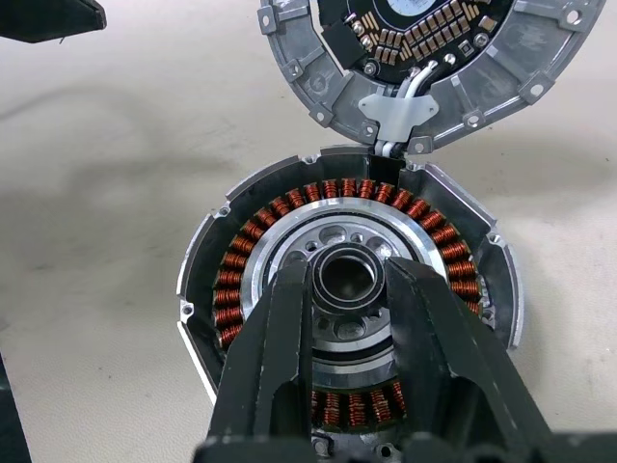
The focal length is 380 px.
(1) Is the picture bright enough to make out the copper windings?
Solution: Yes, the scene is well lit and the copper windings are easy to make out.
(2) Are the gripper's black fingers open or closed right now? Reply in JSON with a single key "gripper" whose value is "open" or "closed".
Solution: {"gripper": "open"}
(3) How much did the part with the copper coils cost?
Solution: I can't tell its price from a photo.
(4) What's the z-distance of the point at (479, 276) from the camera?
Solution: 0.109 m
